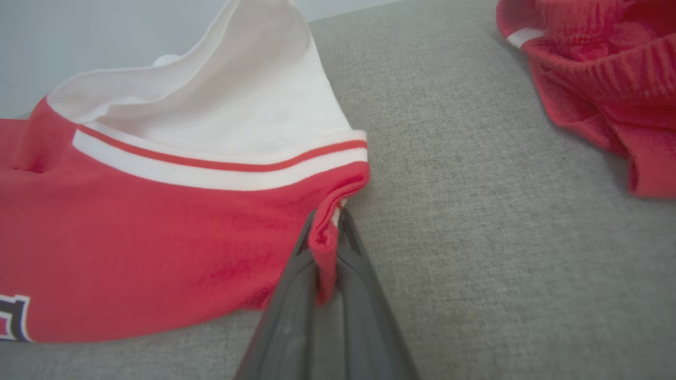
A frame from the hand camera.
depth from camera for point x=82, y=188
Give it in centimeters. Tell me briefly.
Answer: Along the camera's viewing axis, point x=82, y=188 is 14.1 centimeters out.
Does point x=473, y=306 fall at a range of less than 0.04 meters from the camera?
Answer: no
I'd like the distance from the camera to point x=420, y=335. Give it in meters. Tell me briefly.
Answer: Point x=420, y=335 sits 0.075 meters from the camera.
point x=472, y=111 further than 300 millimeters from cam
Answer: no
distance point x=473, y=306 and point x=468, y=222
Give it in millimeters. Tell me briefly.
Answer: The distance from point x=473, y=306 to point x=468, y=222 is 29 millimeters.
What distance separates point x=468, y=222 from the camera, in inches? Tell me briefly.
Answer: Along the camera's viewing axis, point x=468, y=222 is 3.6 inches out.
